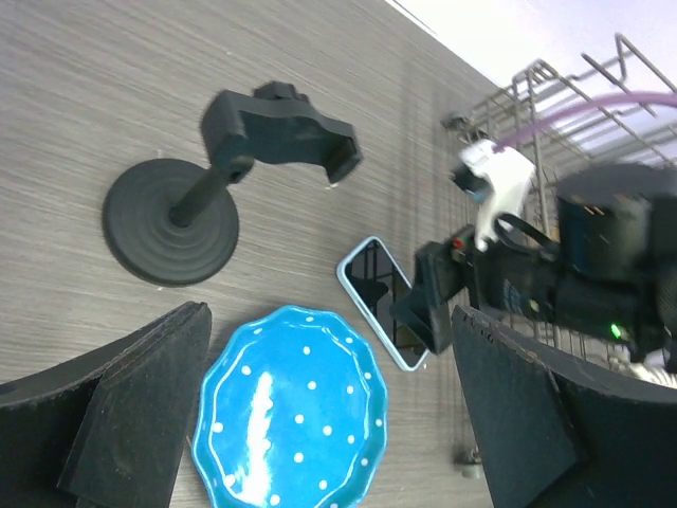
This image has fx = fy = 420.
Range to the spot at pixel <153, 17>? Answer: Approx. 38.8cm
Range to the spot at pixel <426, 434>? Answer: Approx. 47.6cm
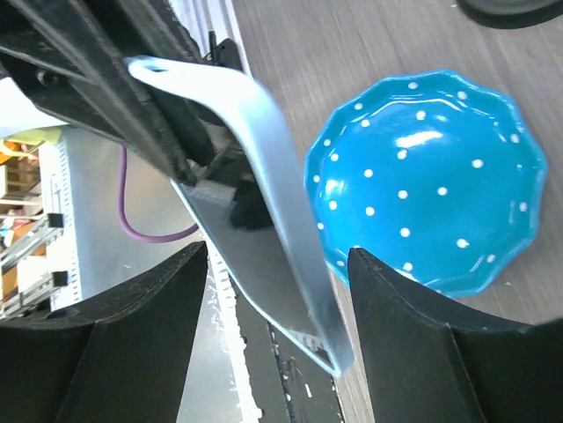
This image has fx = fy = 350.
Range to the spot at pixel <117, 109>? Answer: Approx. 10.3cm
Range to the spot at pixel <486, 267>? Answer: Approx. 25.2cm
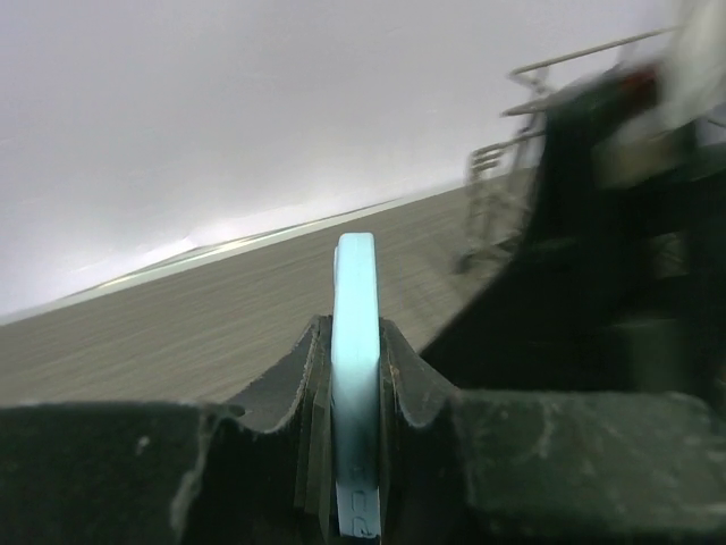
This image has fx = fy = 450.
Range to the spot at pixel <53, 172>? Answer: Approx. 44.8cm
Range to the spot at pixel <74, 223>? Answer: Approx. 48.9cm
